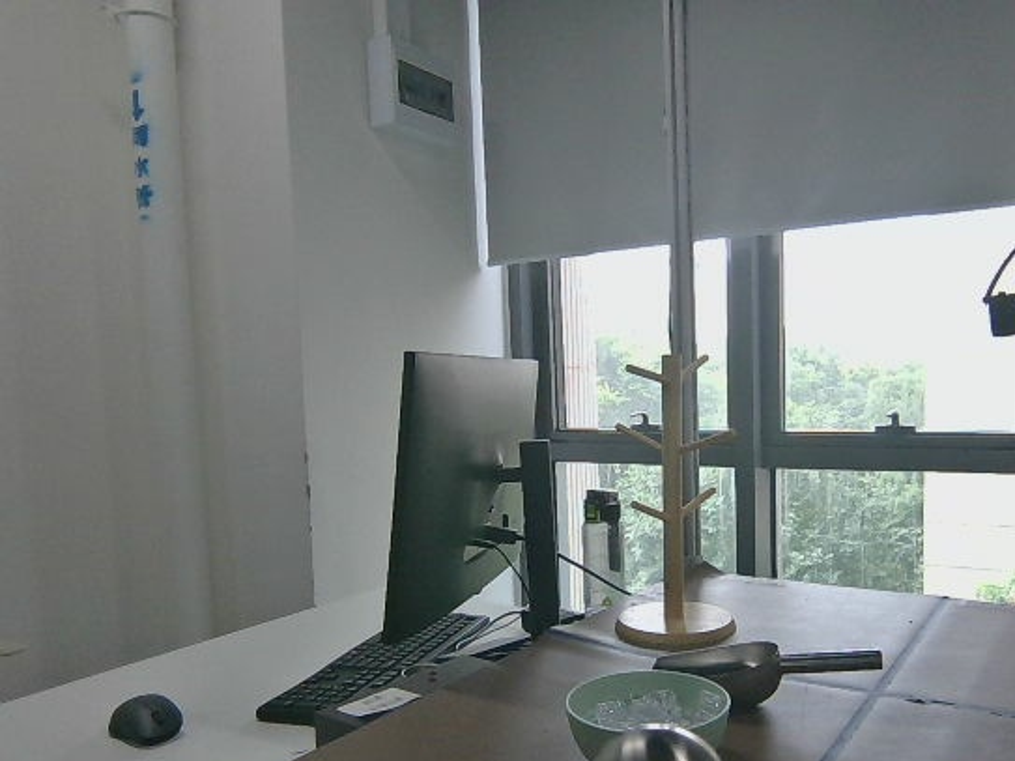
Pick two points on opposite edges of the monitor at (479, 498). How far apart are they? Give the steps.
Actual size ≈ 31.5 cm
Edges: (472, 596), (490, 357)
Size in pixels = √((490 - 472)² + (596 - 357)²) = 240 px
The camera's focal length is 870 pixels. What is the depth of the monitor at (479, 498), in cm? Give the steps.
Distance = focal length · actual size / size in pixels = 870 · 31.5 / 240 = 114.2 cm
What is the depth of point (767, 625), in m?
1.097
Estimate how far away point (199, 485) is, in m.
2.485
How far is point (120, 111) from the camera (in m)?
2.382
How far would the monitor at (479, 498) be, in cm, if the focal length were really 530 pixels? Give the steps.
Distance = focal length · actual size / size in pixels = 530 · 31.5 / 240 = 69.6 cm
